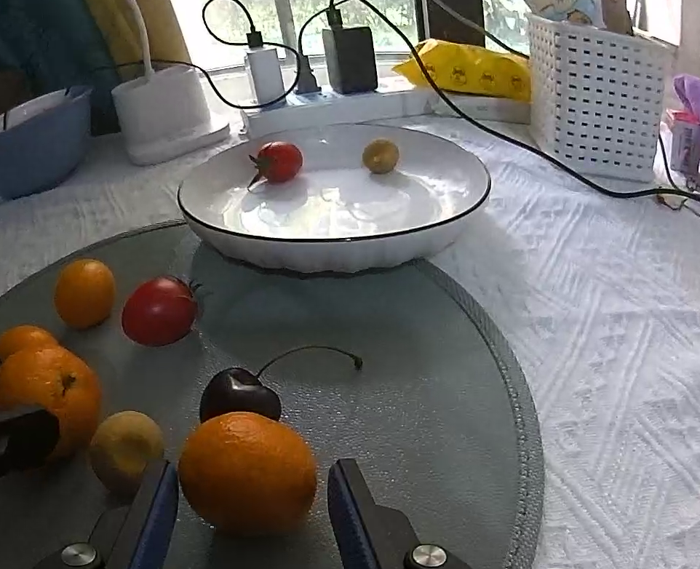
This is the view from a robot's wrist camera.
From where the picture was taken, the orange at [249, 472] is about 9.8 cm away.
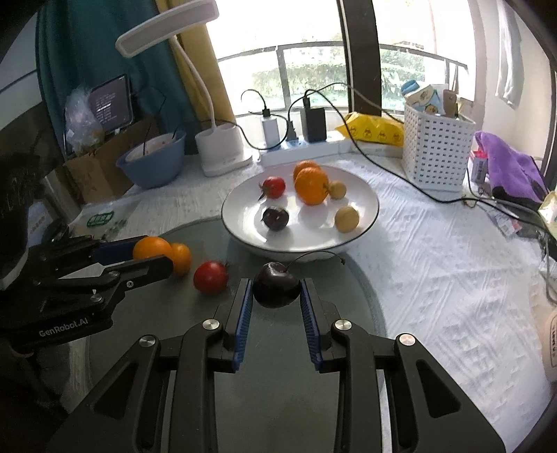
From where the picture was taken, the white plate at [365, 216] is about 21.2 cm away.
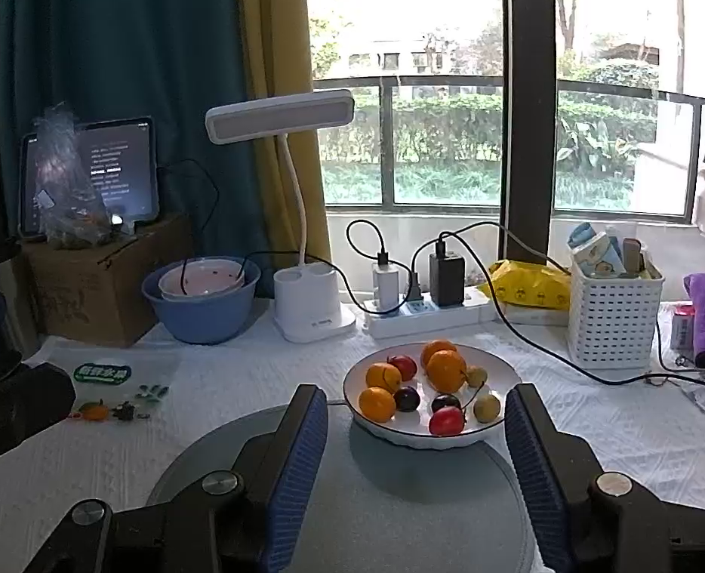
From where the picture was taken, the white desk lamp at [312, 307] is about 63.7 cm away.
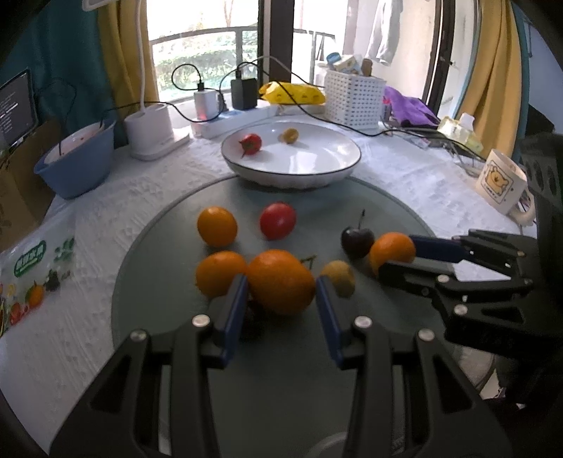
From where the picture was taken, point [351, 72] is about 31.2 cm away.
